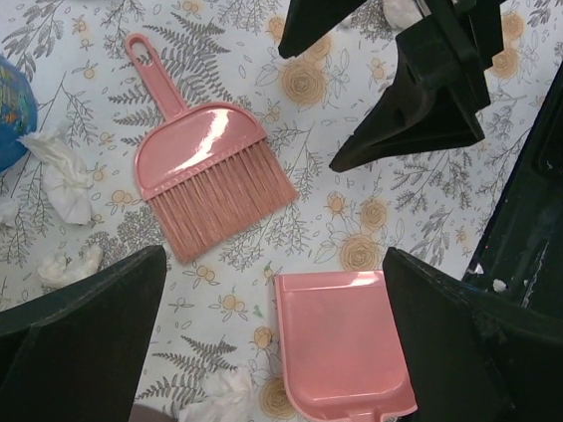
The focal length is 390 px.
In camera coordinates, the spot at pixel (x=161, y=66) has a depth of 339 millimetres.
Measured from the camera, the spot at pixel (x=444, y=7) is 123 millimetres away.
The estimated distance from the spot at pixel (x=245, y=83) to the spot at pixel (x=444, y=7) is 253 millimetres.
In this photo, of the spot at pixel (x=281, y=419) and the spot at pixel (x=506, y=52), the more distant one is the spot at pixel (x=506, y=52).
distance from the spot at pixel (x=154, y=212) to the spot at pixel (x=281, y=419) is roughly 216 millimetres
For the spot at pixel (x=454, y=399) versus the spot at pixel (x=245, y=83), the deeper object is the spot at pixel (x=245, y=83).
